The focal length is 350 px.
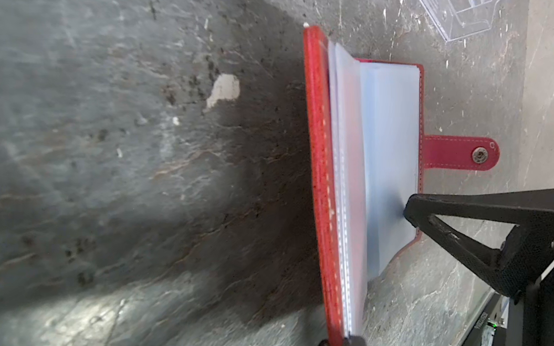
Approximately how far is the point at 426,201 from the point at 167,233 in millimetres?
134

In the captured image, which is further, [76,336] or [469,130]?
[469,130]

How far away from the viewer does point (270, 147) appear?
12.3 centimetres

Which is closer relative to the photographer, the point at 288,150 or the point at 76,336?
the point at 76,336

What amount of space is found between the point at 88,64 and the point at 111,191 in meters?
0.027

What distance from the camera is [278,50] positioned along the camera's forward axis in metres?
0.123

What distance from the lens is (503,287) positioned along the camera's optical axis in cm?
18.4

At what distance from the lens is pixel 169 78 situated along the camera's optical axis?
0.097 m

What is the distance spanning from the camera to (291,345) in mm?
138

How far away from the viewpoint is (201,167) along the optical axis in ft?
0.345

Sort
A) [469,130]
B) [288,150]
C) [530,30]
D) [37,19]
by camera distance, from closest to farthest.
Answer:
[37,19] < [288,150] < [469,130] < [530,30]

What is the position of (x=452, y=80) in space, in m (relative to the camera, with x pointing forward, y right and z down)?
(0.260, 0.141, -0.070)

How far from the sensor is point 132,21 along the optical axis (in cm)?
9.0

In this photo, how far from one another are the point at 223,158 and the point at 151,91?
0.026m

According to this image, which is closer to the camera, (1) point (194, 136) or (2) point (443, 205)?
(1) point (194, 136)

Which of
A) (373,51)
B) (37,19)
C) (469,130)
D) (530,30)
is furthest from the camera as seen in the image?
(530,30)

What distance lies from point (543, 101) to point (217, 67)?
26.86 inches

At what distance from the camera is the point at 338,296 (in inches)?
3.36

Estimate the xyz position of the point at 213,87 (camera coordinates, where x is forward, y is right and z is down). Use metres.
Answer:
(0.106, -0.017, -0.023)

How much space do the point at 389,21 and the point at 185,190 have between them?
14.0 centimetres

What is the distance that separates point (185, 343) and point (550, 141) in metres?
0.693

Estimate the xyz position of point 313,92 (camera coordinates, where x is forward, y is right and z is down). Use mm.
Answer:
(79, 9, -17)

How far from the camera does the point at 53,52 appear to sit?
8.1 centimetres
